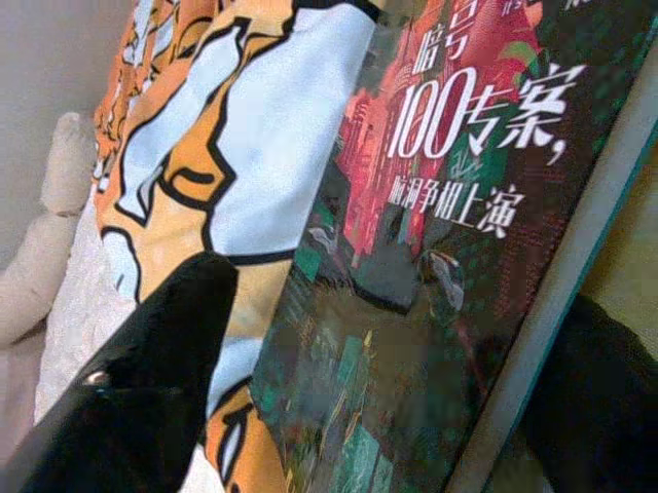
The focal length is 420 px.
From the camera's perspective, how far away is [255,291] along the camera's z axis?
0.19m

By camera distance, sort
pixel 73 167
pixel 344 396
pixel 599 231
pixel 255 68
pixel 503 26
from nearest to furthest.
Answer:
1. pixel 599 231
2. pixel 503 26
3. pixel 344 396
4. pixel 255 68
5. pixel 73 167

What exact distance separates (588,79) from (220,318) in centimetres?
8.2

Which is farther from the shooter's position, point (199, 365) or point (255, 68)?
point (255, 68)

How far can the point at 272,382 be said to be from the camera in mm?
181

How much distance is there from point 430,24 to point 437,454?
11.9 cm

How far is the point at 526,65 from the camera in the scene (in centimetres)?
7.9

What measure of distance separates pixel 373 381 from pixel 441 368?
0.107ft

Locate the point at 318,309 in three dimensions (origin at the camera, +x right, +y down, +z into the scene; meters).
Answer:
(-0.004, 0.023, 0.153)

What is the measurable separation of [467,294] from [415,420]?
29 mm

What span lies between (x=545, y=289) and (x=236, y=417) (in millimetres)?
168

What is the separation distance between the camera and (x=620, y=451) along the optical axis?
64 mm

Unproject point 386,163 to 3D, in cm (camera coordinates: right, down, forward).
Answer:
(1.8, -2.6, 13.0)

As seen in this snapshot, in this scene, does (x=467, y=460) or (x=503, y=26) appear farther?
(x=503, y=26)

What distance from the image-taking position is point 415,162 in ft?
0.37

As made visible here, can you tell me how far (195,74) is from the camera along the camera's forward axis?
0.25m

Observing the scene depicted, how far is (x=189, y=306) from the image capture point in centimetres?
7.9

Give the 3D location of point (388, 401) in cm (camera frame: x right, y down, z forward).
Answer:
(1.4, 3.7, 9.9)

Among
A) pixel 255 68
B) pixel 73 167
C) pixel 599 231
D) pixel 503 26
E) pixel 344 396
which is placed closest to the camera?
pixel 599 231

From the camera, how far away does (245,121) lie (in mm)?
196

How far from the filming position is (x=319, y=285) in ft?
0.52

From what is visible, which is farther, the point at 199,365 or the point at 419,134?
the point at 419,134
